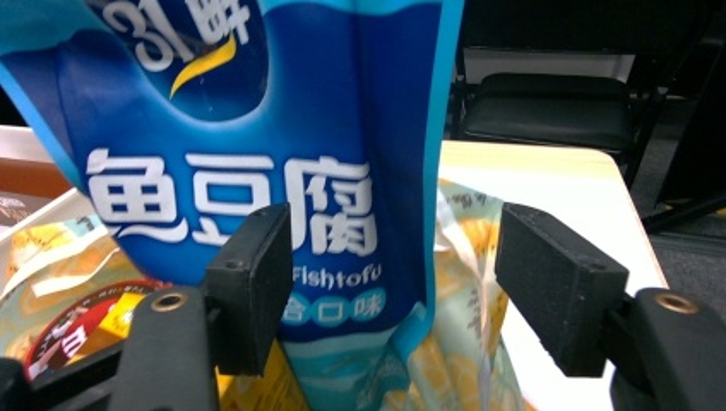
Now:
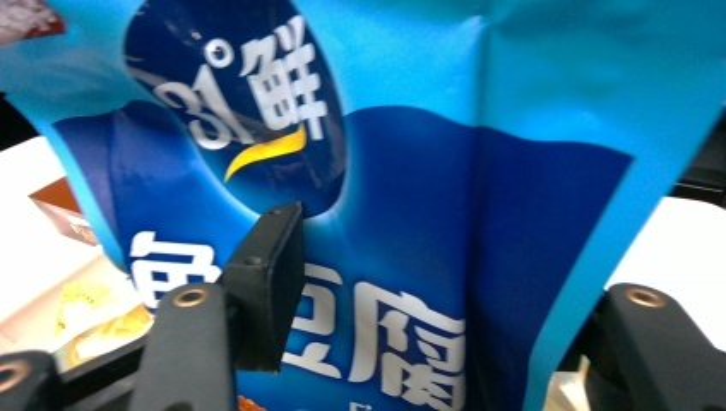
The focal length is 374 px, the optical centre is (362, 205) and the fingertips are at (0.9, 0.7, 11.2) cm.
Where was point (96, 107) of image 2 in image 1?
[41, 39]
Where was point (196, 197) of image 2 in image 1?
[144, 115]
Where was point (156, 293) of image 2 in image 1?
[113, 207]
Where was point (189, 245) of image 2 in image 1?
[141, 158]
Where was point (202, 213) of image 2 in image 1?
[151, 129]
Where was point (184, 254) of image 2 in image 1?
[136, 167]
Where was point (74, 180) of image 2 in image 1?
[25, 110]
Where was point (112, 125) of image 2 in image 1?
[59, 58]
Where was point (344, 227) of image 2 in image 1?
[272, 116]
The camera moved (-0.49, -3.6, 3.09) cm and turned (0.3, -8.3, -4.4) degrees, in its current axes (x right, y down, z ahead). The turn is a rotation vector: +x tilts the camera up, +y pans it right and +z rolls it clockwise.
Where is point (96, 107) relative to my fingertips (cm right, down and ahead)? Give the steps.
Same point in image 1: (41, 39)
Lens distortion: small
With the camera's turn undone = (41, 39) rotated by (-0.3, 8.3, 4.4) degrees = (137, 38)
Shift in y = 38 - 107 = -69 px
Pixels from centre = 38 - 205 = -167 px
Depth = (focal length × move down - pixels from centre × move ahead) / shift = (374 × (-3.6) - (-167) × 3.09) / (-69) = (-1346.4 - (-516.03)) / (-69) = -830.37 / (-69) = 12.0 cm
Right of the camera = (x - centre x) × depth / focal length = (96 - 362) × 12.0 / 374 = -8.5 cm
Down from the camera = (y - centre y) × depth / focal length = (107 - 205) × 12.0 / 374 = -3.1 cm
Offset = (right, down, depth) - fingertips = (-8.5, -3.1, 12.0) - (0.9, 0.7, 11.2) = (-9.4, -3.8, 0.8) cm
If I closed now, would that point be between the fingertips? no
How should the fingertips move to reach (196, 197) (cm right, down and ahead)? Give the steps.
Same point in image 1: (144, 115)
Lens distortion: small
With the camera's turn undone = (144, 115) rotated by (-0.3, 8.3, 4.4) degrees = (218, 110)
Shift in y = 110 - 197 = -87 px
Pixels from centre = 110 - 205 = -95 px
Depth = (focal length × move down - pixels from centre × move ahead) / shift = (374 × (-3.6) - (-95) × 3.09) / (-87) = (-1346.4 - (-293.55)) / (-87) = -1052.85 / (-87) = 12.1 cm
Right of the camera = (x - centre x) × depth / focal length = (196 - 362) × 12.1 / 374 = -5.4 cm
Down from the camera = (y - centre y) × depth / focal length = (197 - 205) × 12.1 / 374 = -0.3 cm
Offset = (right, down, depth) - fingertips = (-5.4, -0.3, 12.1) - (0.9, 0.7, 11.2) = (-6.3, -1.0, 0.9) cm
If I closed now, would that point be between the fingertips? no
